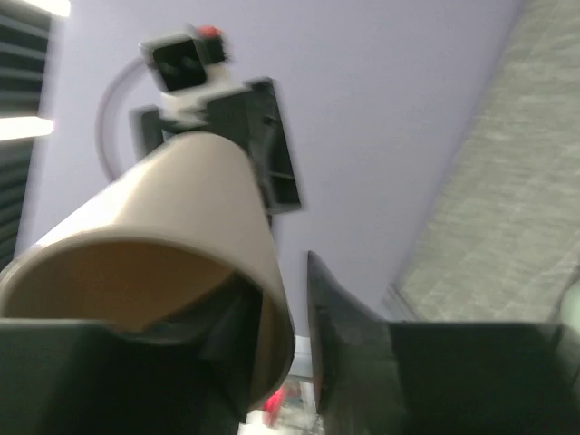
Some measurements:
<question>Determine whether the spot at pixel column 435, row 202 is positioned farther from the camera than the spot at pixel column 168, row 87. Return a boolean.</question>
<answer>True</answer>
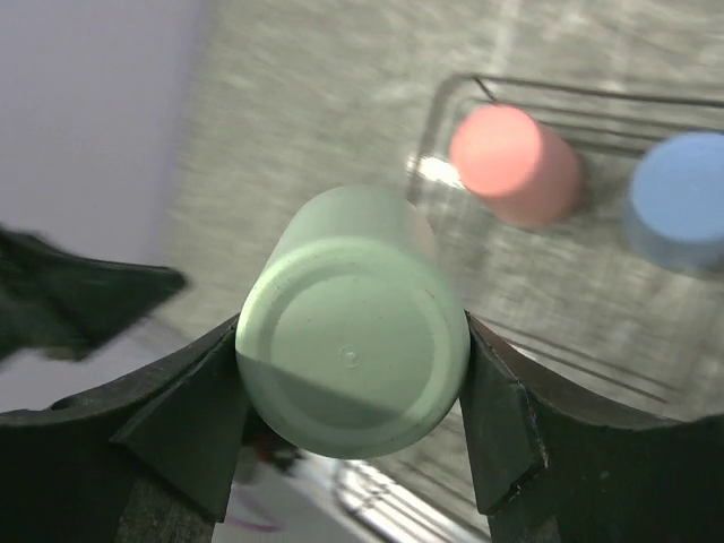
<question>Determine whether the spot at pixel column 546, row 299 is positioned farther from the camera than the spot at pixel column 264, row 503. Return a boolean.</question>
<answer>False</answer>
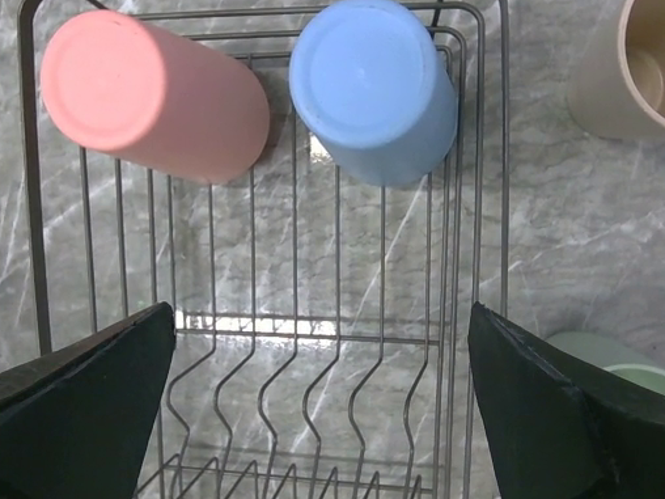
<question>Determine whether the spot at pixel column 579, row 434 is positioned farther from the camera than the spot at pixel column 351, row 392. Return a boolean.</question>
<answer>False</answer>
